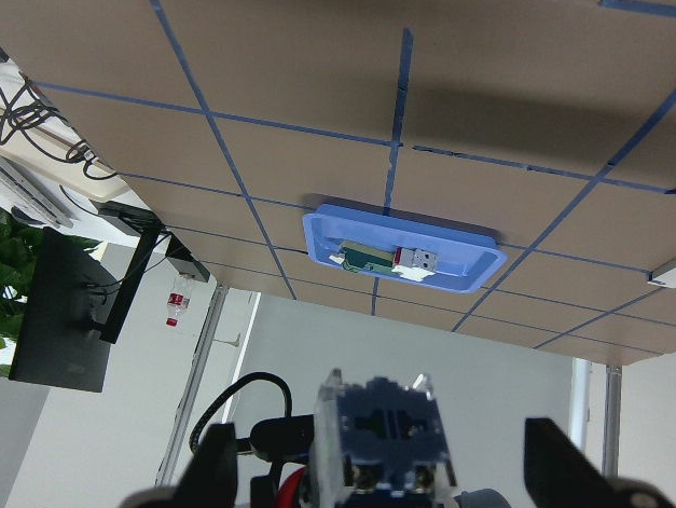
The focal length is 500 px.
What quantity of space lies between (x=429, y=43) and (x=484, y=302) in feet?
2.615

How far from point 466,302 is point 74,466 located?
7.422ft

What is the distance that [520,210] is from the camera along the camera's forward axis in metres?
0.688

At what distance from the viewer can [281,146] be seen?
66.3 cm

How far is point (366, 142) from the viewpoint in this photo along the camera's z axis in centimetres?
61.3

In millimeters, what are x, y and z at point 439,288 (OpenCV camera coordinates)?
(205, 70, 1008)

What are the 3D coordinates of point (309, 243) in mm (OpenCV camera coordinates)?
(-52, -20, 928)

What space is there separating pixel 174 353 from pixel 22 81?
1978mm

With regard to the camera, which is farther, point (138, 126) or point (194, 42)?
point (138, 126)

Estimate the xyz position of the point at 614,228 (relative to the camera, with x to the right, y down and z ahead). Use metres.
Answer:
(0.379, -0.036, 0.678)

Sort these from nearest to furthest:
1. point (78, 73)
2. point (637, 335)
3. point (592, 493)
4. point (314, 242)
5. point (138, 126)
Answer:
point (592, 493), point (78, 73), point (138, 126), point (314, 242), point (637, 335)

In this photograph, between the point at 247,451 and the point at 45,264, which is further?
the point at 45,264

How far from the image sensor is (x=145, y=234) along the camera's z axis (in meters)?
1.315

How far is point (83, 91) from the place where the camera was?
0.639 metres

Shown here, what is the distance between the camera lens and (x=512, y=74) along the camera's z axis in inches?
17.80

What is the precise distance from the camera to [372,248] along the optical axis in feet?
3.087

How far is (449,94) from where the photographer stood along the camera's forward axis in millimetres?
495

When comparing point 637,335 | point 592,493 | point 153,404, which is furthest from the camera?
point 153,404

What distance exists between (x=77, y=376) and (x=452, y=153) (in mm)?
1072

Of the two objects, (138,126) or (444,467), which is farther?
(138,126)

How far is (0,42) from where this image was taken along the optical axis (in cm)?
57.8

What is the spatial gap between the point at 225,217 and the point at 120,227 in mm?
531

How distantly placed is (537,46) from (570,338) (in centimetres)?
101.3
